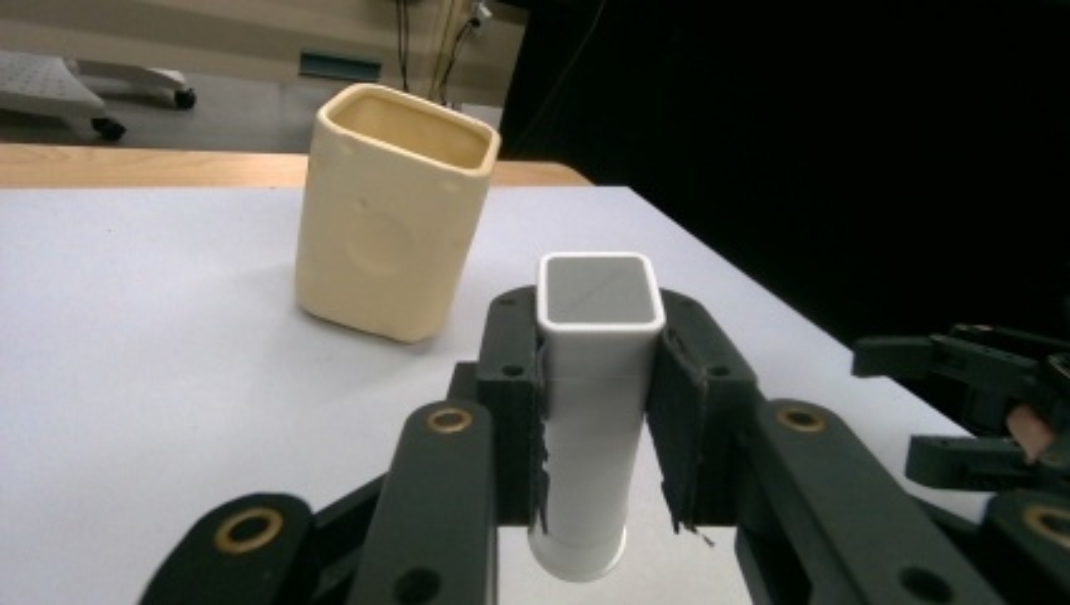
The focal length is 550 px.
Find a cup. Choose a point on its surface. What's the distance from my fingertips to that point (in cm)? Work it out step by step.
Where the fingertips would meet: at (585, 334), depth ≈ 11.2 cm
Cup: at (402, 157), depth ≈ 23.2 cm
Forward = object depth − fingertip depth = 23.2 − 11.2 = 12.0 cm
Right of the fingertips ≈ -6.6 cm
Down from the fingertips ≈ -6.8 cm
Straight-line distance = √(forward² + right² + down²) = √(12.0² + (-6.6)² + (-6.8)²) = 15.3 cm
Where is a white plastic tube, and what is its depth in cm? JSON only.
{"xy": [599, 311], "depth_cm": 9.8}
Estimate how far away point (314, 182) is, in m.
0.245
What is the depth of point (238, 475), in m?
0.208
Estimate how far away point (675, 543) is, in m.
0.253
